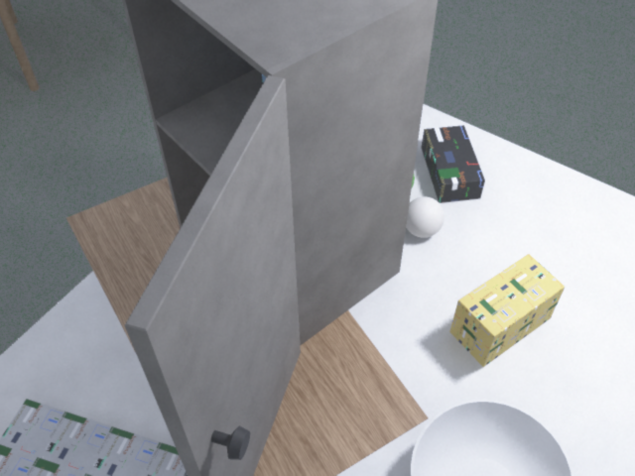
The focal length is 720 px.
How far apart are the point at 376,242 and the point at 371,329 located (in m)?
0.123

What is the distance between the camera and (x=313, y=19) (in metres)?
0.598

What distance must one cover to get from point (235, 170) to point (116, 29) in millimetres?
2197

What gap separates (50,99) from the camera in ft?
7.433

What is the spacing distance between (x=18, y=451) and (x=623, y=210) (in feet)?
2.802

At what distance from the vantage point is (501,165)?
1.087 metres

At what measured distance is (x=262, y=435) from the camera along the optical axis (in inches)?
30.98

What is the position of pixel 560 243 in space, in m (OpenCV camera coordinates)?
(0.342, 0.008, 0.992)

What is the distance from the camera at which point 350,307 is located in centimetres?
92.7

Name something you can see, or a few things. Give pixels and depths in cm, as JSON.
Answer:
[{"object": "box", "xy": [452, 164], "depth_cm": 103.2}, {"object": "ball", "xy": [425, 217], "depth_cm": 95.9}]

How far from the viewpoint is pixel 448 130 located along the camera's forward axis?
1.076 metres

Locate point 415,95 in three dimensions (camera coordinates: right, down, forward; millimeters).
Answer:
(98, -142, 710)

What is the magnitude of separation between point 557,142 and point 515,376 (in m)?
1.439

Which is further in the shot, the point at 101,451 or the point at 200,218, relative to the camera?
the point at 101,451

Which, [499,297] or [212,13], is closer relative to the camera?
[212,13]

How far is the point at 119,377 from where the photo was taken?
0.873 metres

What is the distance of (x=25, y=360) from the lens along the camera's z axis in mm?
889

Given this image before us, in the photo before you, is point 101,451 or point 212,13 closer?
point 212,13
